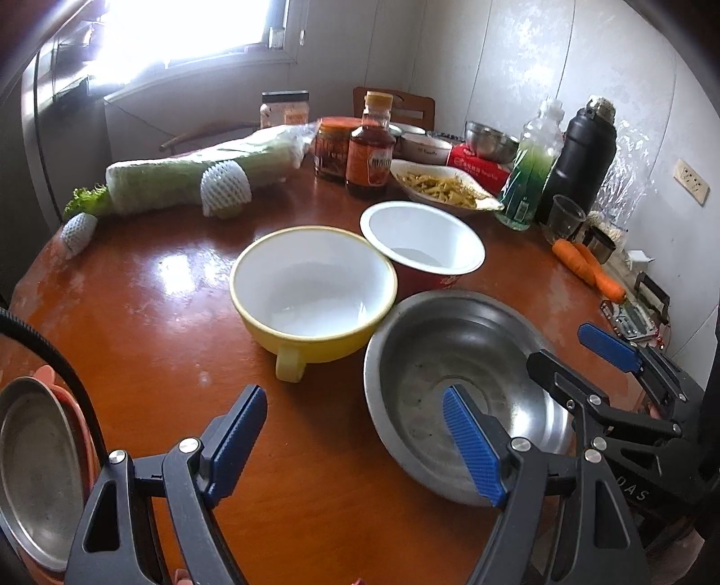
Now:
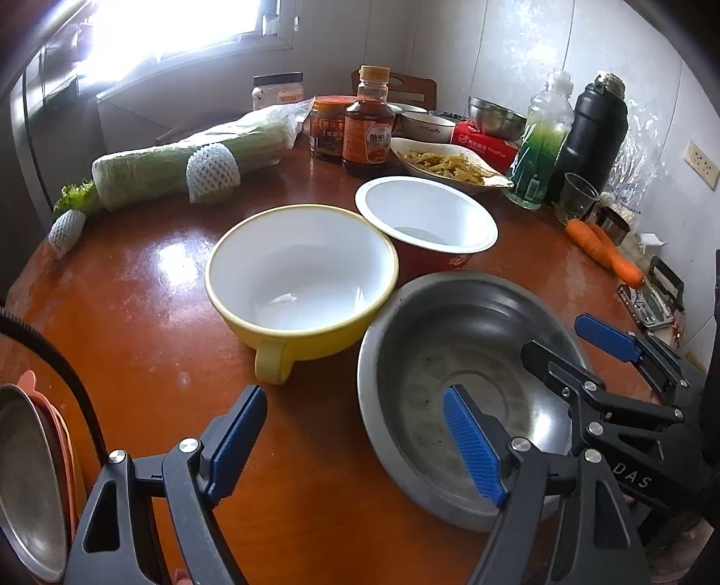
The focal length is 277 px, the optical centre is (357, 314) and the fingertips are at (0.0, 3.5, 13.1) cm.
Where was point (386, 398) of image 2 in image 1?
[387, 397]
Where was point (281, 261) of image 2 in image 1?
[293, 275]
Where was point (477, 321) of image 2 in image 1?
[464, 334]
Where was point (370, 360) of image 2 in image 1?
[374, 364]
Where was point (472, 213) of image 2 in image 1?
[463, 237]
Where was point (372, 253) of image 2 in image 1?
[374, 273]
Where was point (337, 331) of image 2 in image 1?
[345, 338]
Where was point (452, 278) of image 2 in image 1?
[444, 296]
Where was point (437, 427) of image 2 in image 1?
[429, 422]
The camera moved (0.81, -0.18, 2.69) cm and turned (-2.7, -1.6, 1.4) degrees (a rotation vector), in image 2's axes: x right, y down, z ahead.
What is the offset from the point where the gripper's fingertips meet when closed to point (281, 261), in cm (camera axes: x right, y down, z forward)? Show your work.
In image 1: (293, 275)
Lens distortion: small
Corrected for the turn = (293, 275) rotated by (2.7, 1.6, -1.4) degrees = (300, 263)
Shift in x = 300 - 281 = 19 px
Pixels from centre = 300 - 357 = -57 px
Depth = (focal length × move right - pixels from centre × move ahead) / shift = (277 × 0.81 - (-57) × 2.69) / 19 = (224.37 - (-153.33)) / 19 = 377.7 / 19 = 19.9 cm
Right of the camera ≈ -5.7 cm
Down from the camera ≈ -4.0 cm
From the fingertips = (right, down, depth) - fingertips = (-5.7, -4.0, 19.9) - (0.0, 3.5, 13.1) = (-5.7, -7.5, 6.8) cm
Would closing now pinch that exact spot? no
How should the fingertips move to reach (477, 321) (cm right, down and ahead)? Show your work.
In image 1: (464, 334)
Lens distortion: small
Corrected for the turn = (464, 334) rotated by (2.7, 1.6, -1.4) degrees = (473, 318)
Shift in x = 473 - 477 = -4 px, too small to triangulate
Estimated depth ≈ 16.9 cm
Right of the camera ≈ 7.9 cm
Down from the camera ≈ 0.5 cm
From the fingertips = (right, down, depth) - fingertips = (7.9, 0.5, 16.9) - (0.0, 3.5, 13.1) = (7.9, -3.0, 3.8) cm
Would closing now pinch that exact spot? no
